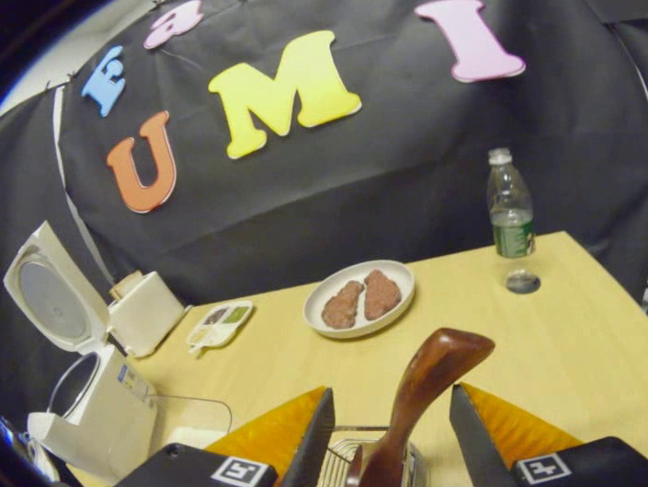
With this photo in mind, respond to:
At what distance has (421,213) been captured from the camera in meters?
0.611

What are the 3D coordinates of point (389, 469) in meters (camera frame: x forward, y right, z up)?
(0.120, 0.029, -0.146)

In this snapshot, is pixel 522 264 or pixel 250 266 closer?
pixel 522 264

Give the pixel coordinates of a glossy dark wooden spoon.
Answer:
[414, 403]

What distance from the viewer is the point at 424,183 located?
23.14 inches

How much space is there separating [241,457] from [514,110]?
2.313 ft

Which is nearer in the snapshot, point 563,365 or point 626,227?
point 563,365

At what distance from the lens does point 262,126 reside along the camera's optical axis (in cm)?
65.4

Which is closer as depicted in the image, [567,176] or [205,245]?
[567,176]

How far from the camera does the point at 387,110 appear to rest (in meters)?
0.559

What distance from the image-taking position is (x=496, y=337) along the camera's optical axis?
29.0 cm

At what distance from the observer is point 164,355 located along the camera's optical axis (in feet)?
1.994

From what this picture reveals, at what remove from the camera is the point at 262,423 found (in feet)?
0.342

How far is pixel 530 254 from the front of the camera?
0.330m

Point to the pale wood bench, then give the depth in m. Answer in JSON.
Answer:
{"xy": [587, 372], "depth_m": 0.175}

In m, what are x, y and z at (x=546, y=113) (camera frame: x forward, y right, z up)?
(0.442, 0.446, 0.343)

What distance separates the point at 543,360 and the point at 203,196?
81.3cm

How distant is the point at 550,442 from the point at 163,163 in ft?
3.093

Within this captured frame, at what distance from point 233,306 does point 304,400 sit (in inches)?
23.72
